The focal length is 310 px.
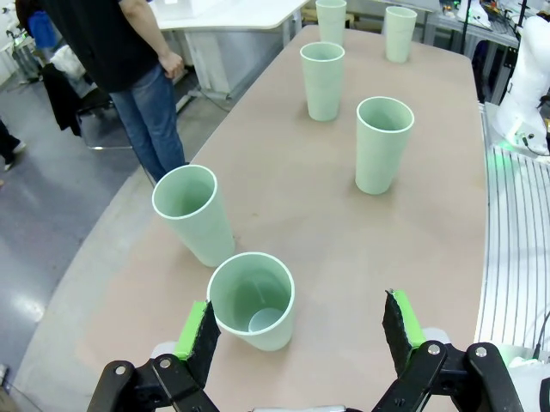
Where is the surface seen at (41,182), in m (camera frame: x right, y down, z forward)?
(-1.952, -0.256, 2.051)

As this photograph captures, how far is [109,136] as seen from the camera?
2230mm

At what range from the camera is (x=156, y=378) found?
9.0 centimetres

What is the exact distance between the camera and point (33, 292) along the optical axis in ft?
4.887

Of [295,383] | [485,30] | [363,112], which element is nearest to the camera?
[295,383]

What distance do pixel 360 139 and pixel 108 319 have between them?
19.96 inches

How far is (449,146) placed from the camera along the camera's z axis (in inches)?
23.67

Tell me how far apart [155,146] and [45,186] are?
143.7 cm

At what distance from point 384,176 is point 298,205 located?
0.518 feet

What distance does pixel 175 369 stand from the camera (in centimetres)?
9.1

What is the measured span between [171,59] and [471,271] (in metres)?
1.181

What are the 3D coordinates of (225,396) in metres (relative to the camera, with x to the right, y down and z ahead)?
(-0.072, 0.254, 0.377)

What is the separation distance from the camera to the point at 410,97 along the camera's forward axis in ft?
2.319

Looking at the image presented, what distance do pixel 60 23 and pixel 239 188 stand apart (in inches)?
37.27

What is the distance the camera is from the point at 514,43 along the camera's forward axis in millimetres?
1290

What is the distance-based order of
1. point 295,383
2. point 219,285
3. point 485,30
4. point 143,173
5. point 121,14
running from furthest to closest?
point 143,173, point 485,30, point 121,14, point 295,383, point 219,285

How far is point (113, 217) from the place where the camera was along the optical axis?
1752 mm

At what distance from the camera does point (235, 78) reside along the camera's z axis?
227.5cm

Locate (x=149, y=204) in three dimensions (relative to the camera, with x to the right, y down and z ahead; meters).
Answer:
(-0.774, -0.052, 1.770)

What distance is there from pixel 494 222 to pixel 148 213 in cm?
170.3

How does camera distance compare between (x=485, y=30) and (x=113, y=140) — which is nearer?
(x=485, y=30)

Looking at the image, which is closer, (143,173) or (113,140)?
(143,173)

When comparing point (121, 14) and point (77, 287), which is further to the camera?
point (77, 287)
